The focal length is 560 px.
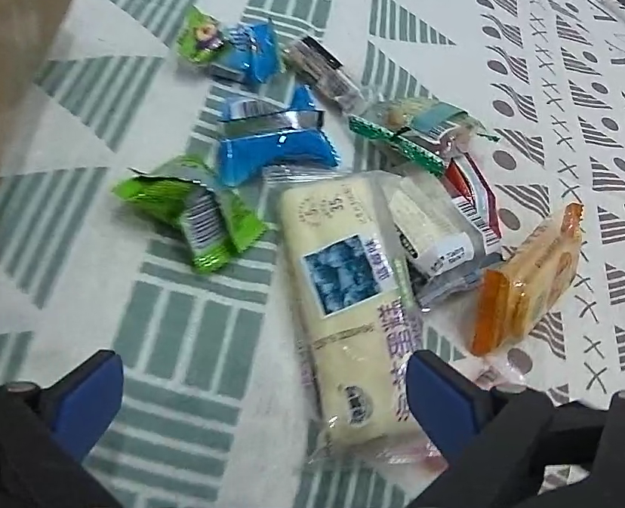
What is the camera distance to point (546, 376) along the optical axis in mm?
270

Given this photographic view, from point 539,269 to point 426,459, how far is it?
10.2 centimetres

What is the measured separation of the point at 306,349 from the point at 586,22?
19.32 inches

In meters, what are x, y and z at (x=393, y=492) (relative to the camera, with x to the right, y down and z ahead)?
(0.034, 0.097, 0.213)

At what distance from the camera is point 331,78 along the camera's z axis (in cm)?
29.6

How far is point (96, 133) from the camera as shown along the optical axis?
241 millimetres

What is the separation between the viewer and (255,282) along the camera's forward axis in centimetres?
23.4

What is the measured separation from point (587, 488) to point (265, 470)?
0.15 meters

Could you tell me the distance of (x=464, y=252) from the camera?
0.829ft

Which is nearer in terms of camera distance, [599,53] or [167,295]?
[167,295]

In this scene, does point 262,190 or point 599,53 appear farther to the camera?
point 599,53

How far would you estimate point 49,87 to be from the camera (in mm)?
243

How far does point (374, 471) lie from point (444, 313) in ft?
0.28

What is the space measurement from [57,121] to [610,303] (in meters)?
0.33

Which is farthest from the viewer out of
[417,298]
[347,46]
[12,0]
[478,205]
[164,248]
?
[347,46]

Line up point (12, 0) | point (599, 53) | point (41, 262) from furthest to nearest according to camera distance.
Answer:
1. point (599, 53)
2. point (41, 262)
3. point (12, 0)

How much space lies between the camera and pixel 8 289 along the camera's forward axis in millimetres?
192

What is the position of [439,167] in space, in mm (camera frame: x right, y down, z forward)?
(63, -42, 271)

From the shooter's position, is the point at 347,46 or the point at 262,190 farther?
the point at 347,46

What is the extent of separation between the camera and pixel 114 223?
22.3cm

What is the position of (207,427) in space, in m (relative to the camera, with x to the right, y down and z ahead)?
(-0.038, 0.065, 0.199)

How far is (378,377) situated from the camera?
199 mm

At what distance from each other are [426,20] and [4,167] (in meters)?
0.32
